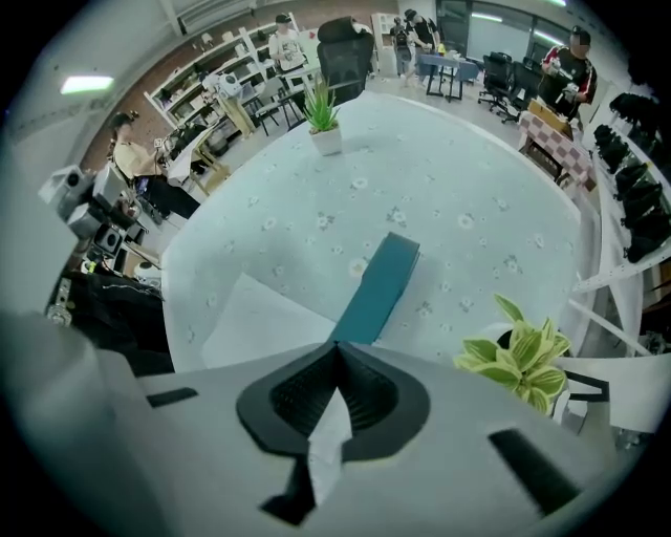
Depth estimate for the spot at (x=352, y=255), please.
roughly 17.4 centimeters

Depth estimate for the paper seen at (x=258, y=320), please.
roughly 17.2 centimeters

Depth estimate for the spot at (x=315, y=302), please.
roughly 16.5 centimeters

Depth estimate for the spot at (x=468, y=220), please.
roughly 15.7 centimeters

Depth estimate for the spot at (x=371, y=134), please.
roughly 24.9 centimeters

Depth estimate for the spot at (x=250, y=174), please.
roughly 29.4 centimeters

